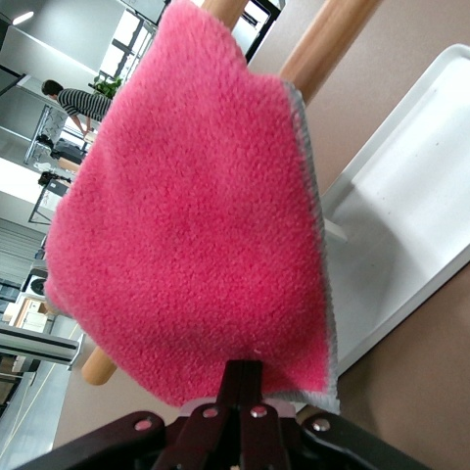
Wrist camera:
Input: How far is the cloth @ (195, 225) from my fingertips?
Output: 7 centimeters.
